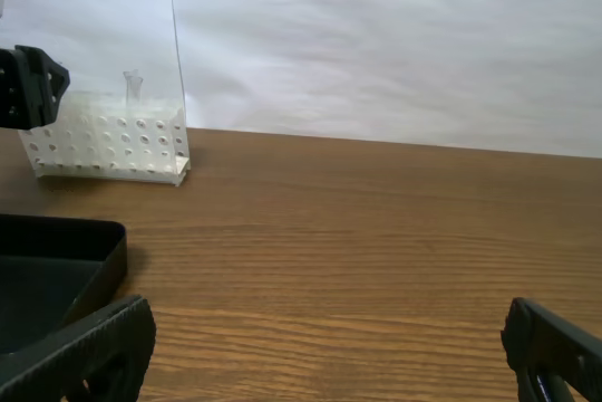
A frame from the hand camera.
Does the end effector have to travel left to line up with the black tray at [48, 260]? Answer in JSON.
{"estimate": true}

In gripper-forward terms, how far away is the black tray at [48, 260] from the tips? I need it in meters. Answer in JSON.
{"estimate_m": 0.192}

